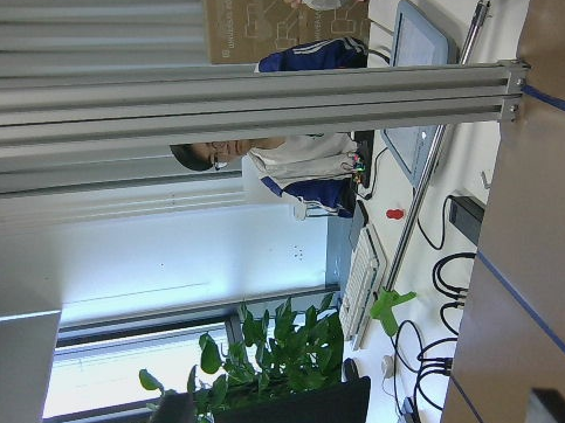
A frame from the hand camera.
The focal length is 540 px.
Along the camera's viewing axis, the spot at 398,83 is 0.557 m out.
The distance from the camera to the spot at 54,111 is 0.500 m.
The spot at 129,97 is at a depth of 0.509 m.
